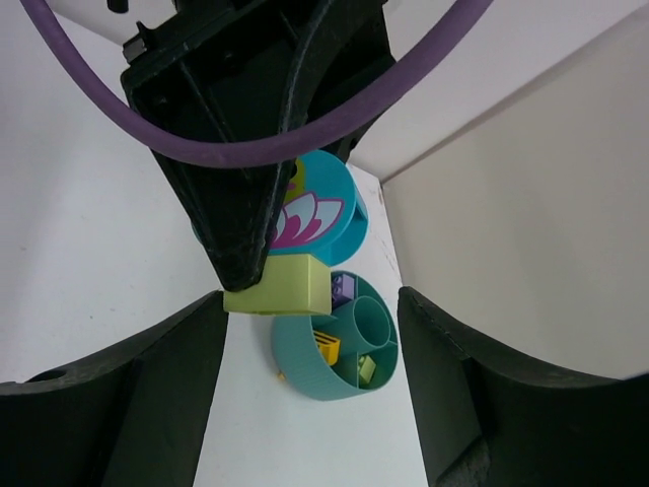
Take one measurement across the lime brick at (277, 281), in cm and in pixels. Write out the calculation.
True span ≈ 2.0 cm
Opposite edges: (277, 255), (277, 315)
Apparent span = 315 - 255 = 60 px
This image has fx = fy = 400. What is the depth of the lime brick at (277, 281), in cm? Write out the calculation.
Depth = focal length · true span / apparent span = 400 · 2.0 / 60 = 13.3 cm
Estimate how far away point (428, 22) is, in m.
0.576
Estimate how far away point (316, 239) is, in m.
0.135
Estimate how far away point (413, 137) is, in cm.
78.9
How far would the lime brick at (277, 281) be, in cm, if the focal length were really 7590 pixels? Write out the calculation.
Depth = focal length · true span / apparent span = 7590 · 2.0 / 60 = 253.0 cm
